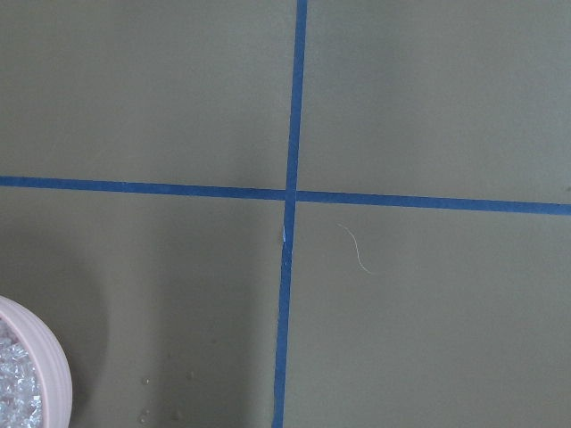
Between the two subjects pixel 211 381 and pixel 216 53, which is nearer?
pixel 211 381

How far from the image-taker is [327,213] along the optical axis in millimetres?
390

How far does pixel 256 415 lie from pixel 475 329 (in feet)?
0.700

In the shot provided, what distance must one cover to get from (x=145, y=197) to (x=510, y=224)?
345 millimetres

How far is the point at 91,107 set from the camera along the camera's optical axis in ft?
1.341

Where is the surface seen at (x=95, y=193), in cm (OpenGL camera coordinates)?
(-18.6, 1.8, -40.0)

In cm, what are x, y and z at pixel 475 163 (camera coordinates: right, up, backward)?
(17.9, 4.6, -39.0)

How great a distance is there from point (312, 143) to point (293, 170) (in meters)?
0.033

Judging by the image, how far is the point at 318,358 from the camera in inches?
14.84

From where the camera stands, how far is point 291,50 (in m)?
0.408

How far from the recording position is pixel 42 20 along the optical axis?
42.0 centimetres

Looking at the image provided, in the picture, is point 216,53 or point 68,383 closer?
point 68,383

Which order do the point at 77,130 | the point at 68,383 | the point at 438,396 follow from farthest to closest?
the point at 77,130 → the point at 438,396 → the point at 68,383

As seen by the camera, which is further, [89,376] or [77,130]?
[77,130]

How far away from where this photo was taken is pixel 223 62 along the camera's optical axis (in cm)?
40.9

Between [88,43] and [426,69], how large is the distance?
13.30 inches

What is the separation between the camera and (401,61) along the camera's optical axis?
0.402m

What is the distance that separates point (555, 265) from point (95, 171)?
0.443 m

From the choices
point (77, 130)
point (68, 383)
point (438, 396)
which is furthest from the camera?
point (77, 130)

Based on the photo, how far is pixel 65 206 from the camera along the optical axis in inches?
15.73

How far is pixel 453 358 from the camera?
373 mm

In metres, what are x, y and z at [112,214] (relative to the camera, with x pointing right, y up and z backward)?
(-0.167, -0.002, -0.397)

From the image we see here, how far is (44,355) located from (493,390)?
1.227 ft
